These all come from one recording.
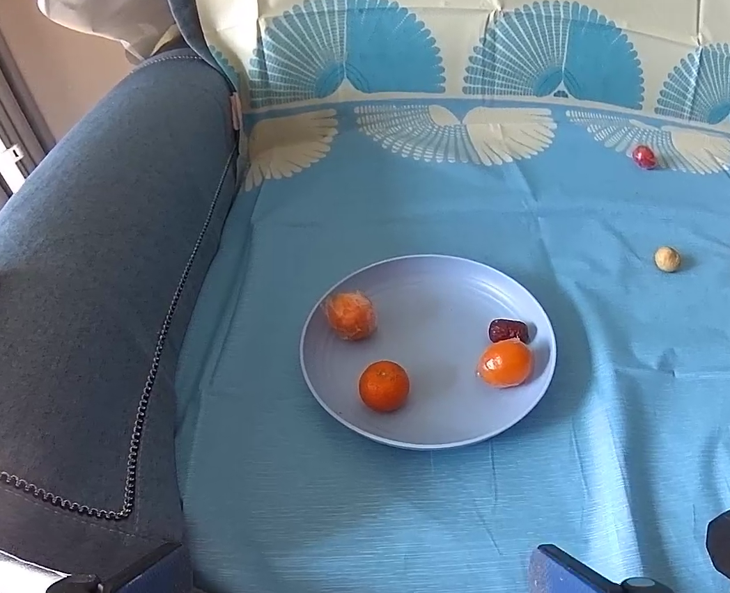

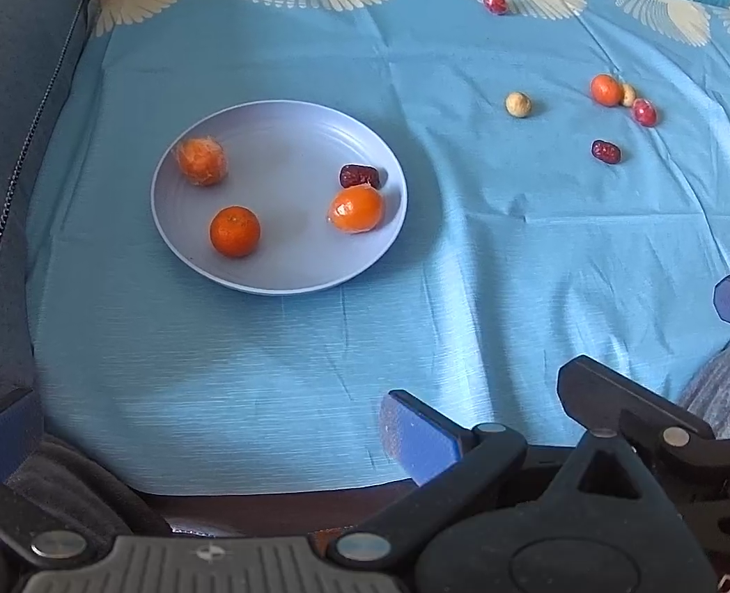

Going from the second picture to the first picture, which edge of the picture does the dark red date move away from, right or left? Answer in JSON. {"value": "left"}
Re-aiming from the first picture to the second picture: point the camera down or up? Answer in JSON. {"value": "down"}
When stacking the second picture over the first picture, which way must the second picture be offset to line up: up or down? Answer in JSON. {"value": "down"}
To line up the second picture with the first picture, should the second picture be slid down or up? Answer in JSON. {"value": "down"}
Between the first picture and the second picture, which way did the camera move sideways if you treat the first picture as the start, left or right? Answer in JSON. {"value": "right"}
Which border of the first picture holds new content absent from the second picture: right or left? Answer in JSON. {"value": "left"}
